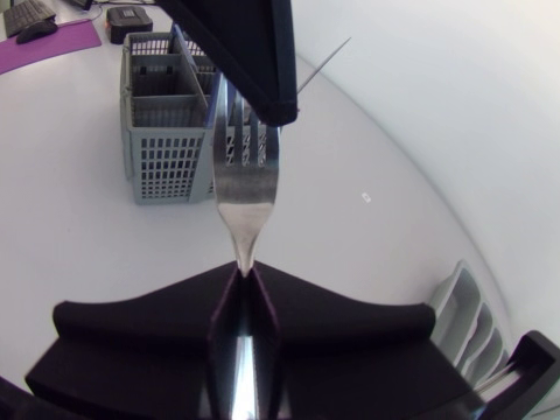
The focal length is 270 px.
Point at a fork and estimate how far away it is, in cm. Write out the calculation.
Location: (247, 174)
Edges: (214, 177), (278, 177)
Size in pixels = 278 − 214 = 64 px
Real size ≈ 2.4 cm
Depth = focal length × real size / size in pixels = 270 × 2.4 / 64 = 10.1 cm
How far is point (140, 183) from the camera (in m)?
0.254
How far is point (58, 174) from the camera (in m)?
0.272
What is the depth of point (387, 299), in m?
0.313
